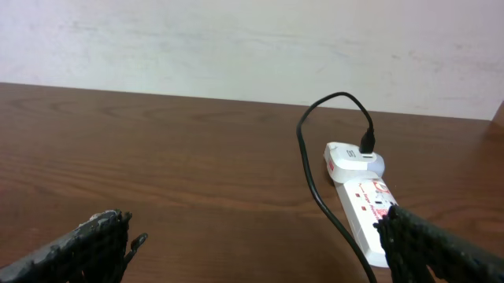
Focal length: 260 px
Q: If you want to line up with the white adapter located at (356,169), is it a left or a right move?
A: right
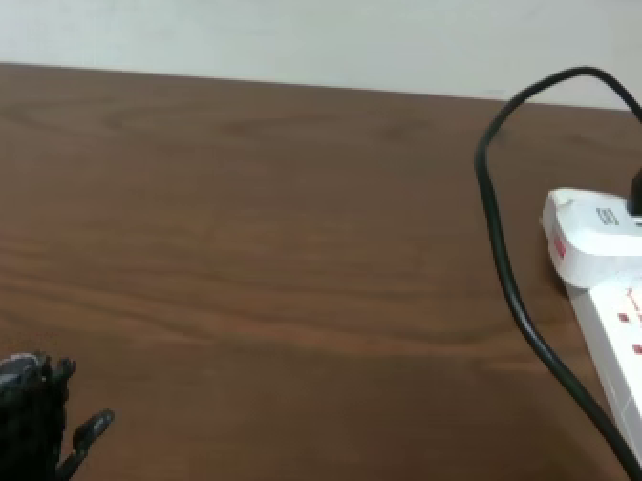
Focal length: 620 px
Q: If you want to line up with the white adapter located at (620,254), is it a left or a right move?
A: right
